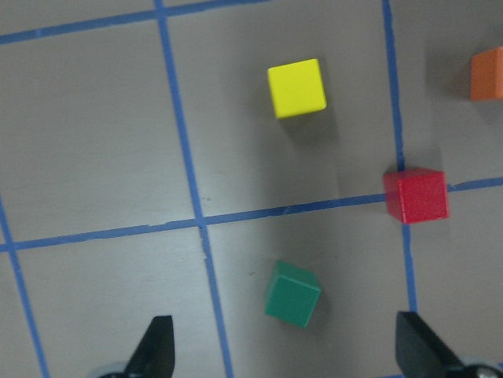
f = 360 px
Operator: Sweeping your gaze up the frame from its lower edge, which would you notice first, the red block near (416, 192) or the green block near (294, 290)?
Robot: the green block
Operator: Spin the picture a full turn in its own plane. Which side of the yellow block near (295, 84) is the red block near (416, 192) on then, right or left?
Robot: right
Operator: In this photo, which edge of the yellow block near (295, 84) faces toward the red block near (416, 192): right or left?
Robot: right
